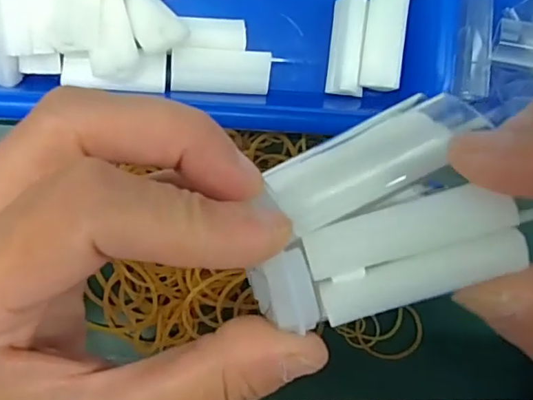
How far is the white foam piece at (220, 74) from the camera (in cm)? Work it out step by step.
Endpoints: (170, 68), (270, 73)
Actual size ~ 4.6 cm
Size in the image = sqrt((270 - 170)**2 + (73 - 68)**2) = 100 px
Focal length ~ 520 px
Depth = focal length * actual size / size in the image = 520 * 4.6 / 100 = 23.9 cm
